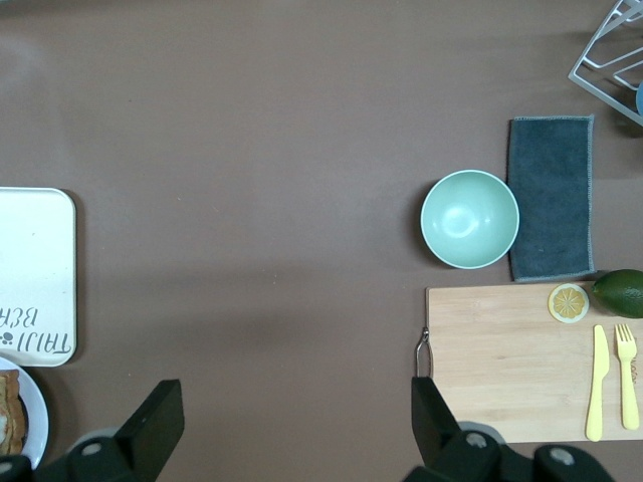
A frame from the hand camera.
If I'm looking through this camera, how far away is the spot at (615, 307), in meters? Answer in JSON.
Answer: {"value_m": 0.524}
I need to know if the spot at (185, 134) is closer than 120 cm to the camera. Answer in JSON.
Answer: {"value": true}
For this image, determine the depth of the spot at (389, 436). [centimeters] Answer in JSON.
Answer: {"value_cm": 58.5}
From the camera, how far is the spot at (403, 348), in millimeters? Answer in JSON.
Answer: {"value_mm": 580}
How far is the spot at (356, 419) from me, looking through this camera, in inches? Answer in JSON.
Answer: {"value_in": 23.0}
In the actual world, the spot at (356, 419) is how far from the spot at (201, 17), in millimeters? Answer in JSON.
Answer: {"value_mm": 638}
